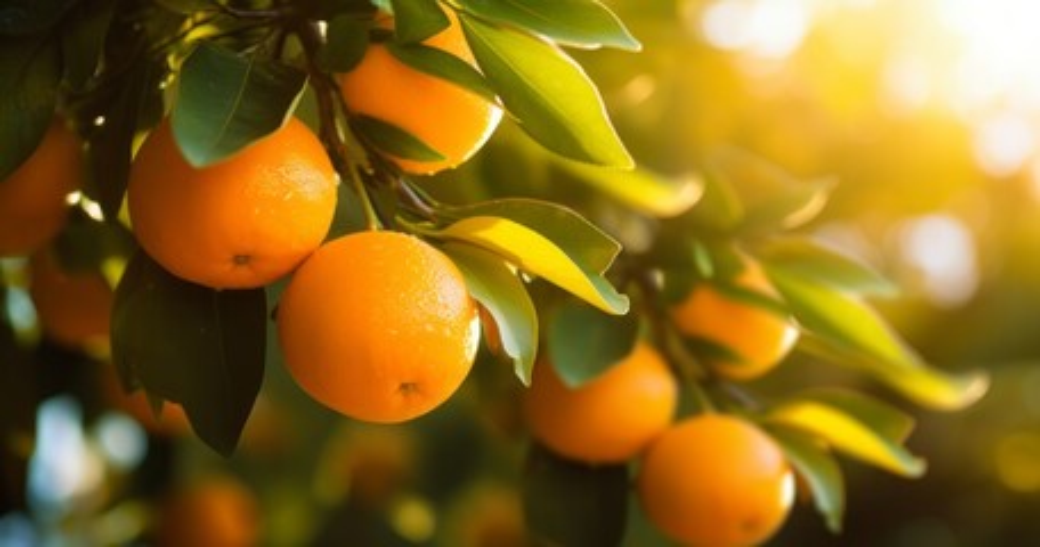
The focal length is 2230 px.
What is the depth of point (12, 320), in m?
1.052
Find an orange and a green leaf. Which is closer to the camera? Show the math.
Orange: at (233, 208), depth ≈ 73.4 cm
Green leaf: at (872, 345), depth ≈ 96.8 cm
Compare the depths: 73.4 < 96.8
Answer: orange
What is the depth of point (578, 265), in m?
0.771
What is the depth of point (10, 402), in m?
1.007
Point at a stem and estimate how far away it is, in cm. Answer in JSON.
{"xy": [329, 121], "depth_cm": 79.5}
